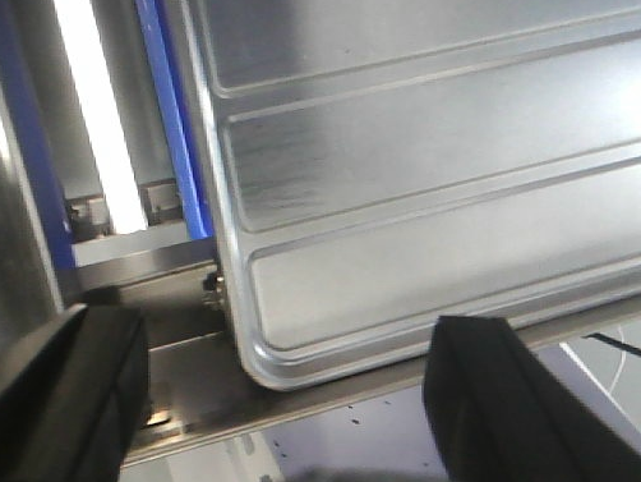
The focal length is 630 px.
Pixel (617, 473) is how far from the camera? Maybe 7.8 cm.
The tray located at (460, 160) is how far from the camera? Maybe 19.9 cm.
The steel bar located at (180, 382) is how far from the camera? Maybe 19.4 cm.
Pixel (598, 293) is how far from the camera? Maybe 22.1 cm.
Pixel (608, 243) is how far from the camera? Maybe 22.2 cm.
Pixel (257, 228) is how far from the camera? Maybe 18.3 cm.
